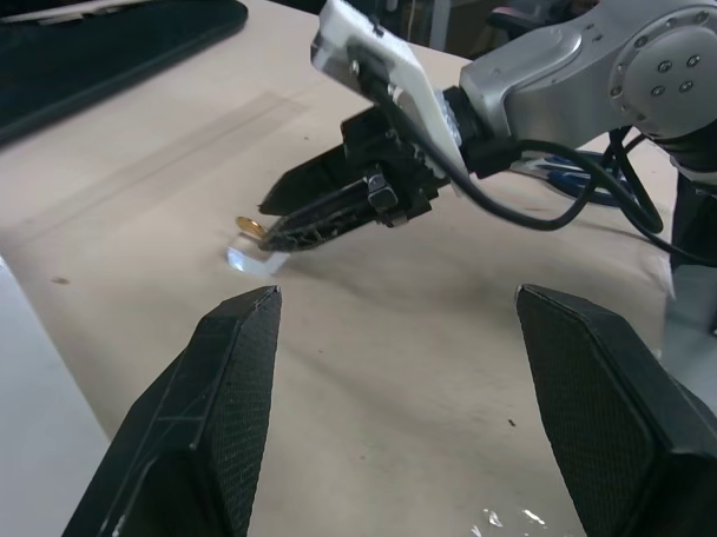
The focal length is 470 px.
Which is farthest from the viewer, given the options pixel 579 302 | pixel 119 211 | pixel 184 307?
pixel 119 211

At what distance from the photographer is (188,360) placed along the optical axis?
0.225 feet

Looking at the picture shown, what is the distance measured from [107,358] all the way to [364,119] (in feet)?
0.587

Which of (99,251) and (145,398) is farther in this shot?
(99,251)

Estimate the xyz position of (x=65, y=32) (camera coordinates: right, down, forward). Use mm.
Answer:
(-303, -245, 478)

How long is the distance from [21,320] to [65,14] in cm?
44.0

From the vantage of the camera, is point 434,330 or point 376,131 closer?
point 376,131

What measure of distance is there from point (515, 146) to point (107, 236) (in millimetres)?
255

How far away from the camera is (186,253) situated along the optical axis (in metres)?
0.296

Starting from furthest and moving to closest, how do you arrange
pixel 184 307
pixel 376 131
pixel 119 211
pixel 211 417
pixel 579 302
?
1. pixel 119 211
2. pixel 184 307
3. pixel 376 131
4. pixel 579 302
5. pixel 211 417

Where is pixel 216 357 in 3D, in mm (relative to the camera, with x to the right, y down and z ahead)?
(-21, 13, 68)

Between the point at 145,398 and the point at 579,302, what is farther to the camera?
the point at 579,302

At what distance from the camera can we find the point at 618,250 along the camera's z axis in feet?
1.122

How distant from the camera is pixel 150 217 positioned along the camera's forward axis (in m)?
0.319

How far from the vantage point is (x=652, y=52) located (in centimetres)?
19.8

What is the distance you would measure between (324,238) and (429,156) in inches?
3.35

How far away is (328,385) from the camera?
237 mm

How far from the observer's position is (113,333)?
0.816 feet

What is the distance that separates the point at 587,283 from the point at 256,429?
291 millimetres

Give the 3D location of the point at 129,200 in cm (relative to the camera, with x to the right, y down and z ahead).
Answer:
(-16.3, -4.8, 33.0)

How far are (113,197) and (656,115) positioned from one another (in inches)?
13.15

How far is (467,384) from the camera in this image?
24.3cm

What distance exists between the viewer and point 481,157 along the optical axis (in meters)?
0.238
